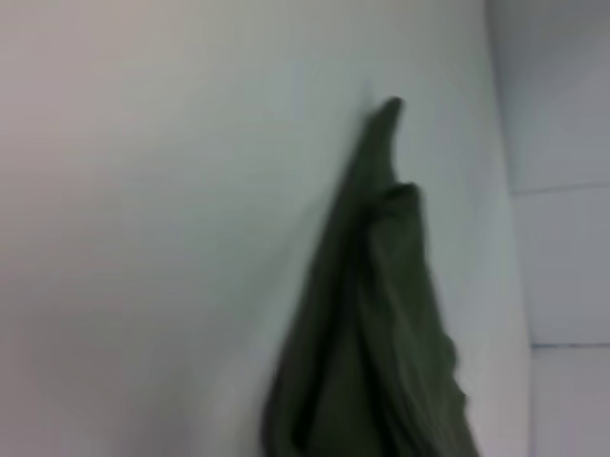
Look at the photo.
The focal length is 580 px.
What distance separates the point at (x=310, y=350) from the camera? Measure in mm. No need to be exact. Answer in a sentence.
That's 209 millimetres.

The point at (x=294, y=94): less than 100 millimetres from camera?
nope

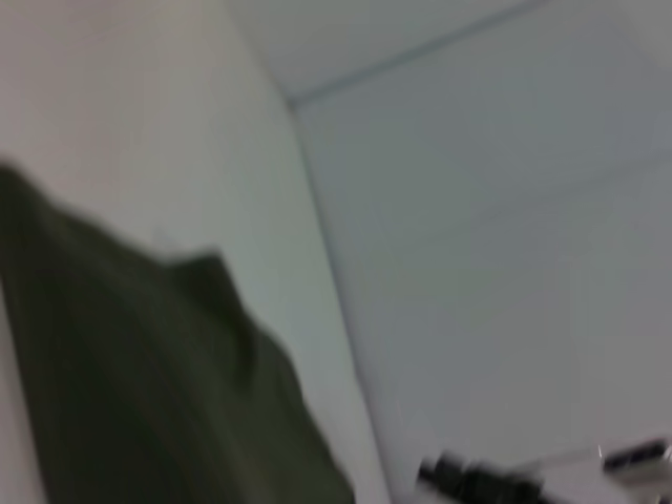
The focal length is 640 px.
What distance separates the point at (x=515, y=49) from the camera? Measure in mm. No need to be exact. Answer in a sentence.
That's 1053 millimetres.

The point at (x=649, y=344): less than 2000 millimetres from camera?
yep

